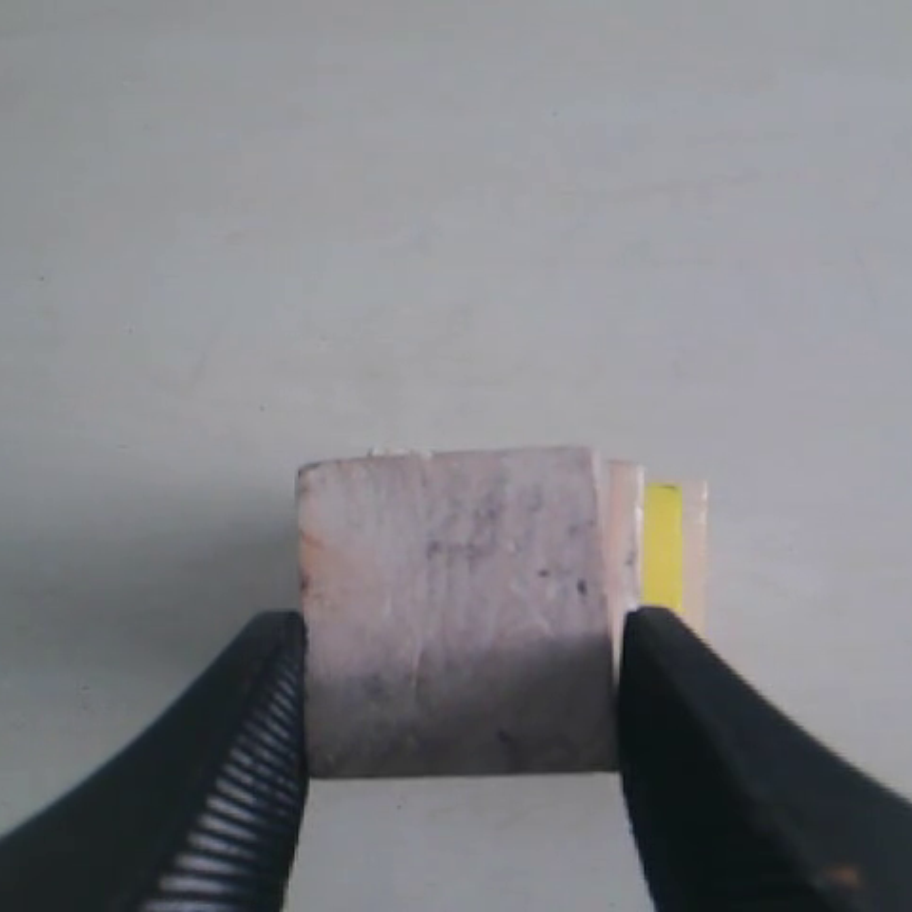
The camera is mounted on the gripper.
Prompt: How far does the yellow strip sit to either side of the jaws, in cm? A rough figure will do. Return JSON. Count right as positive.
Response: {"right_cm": 5}

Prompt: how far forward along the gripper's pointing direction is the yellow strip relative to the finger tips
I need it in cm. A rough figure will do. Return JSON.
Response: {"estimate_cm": 9}

